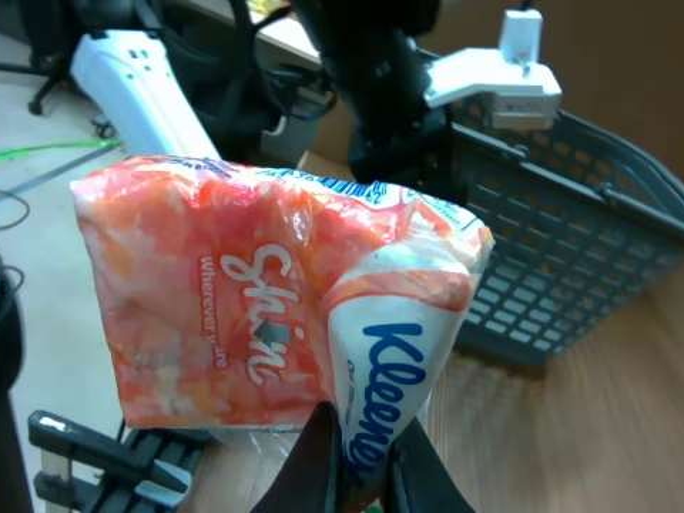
**Question:** What is the true 3D distance from the spot at (22, 71) to the spot at (432, 436), in m? No need to be exact. Format: JSON
**Answer:** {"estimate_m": 2.87}

**Question:** How much distance separates the camera from the spot at (559, 223), in m? No need to be exact. Format: JSON
**Answer:** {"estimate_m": 0.47}

**Question:** How far from the camera would you say the spot at (627, 156) is, in m? No need to be exact. Format: JSON
**Answer:** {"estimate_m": 0.65}

**Question:** Where along the depth axis is the spot at (606, 91), counting from the camera, in m? No need to be exact. Format: JSON
**Answer:** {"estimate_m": 0.78}

**Question:** What distance is the spot at (22, 71) from the camera at, in m? No need to be exact. Format: JSON
**Answer:** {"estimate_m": 2.46}

